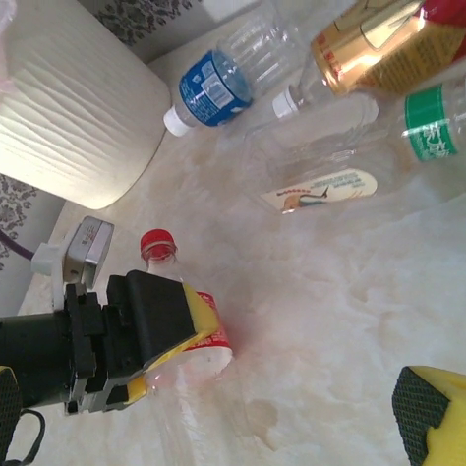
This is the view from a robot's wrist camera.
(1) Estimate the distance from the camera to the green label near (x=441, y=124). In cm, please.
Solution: 20 cm.
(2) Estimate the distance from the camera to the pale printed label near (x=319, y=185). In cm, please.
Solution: 25 cm.
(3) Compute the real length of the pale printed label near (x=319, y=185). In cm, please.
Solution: 8 cm.
